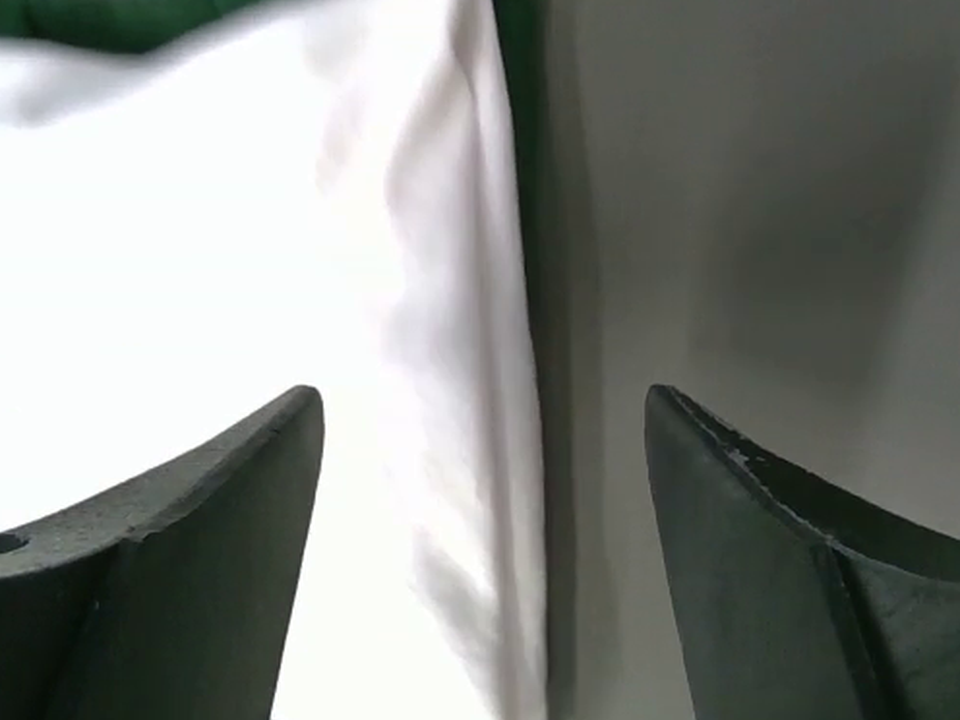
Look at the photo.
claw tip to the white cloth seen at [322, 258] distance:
55 mm
